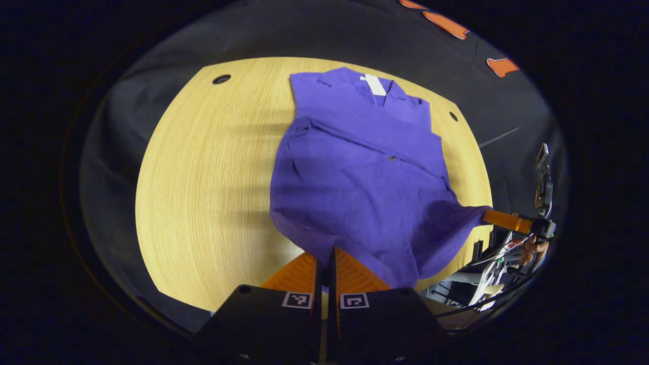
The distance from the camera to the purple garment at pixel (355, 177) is 0.28 m.
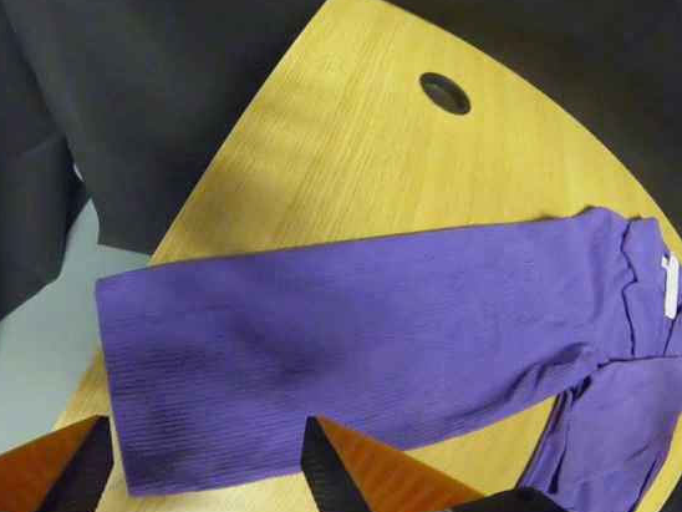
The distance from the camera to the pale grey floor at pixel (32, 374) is 0.59 m.
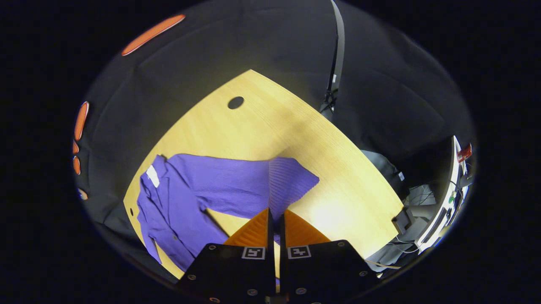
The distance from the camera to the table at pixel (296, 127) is 0.31 m.
